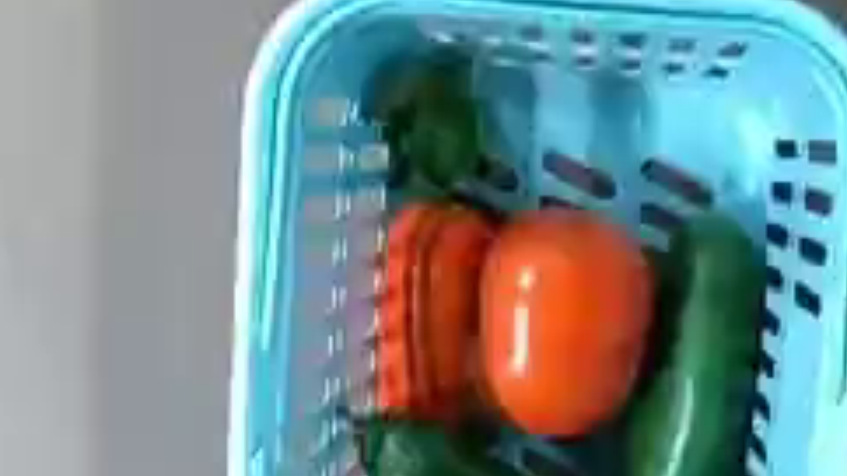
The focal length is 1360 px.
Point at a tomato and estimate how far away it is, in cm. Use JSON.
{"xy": [561, 323], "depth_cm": 50.2}
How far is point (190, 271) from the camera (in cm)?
57.1
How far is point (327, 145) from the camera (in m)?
0.462
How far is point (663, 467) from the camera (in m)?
0.538
